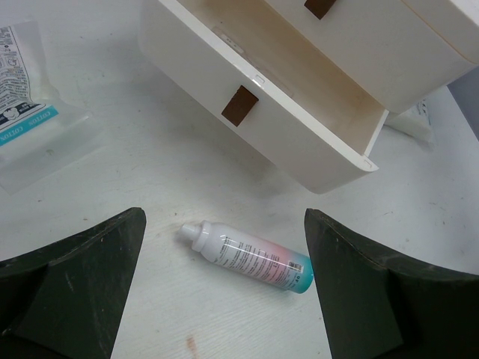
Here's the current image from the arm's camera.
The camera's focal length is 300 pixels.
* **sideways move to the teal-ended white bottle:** right: 2.4 cm
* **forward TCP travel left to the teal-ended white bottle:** 5.5 cm
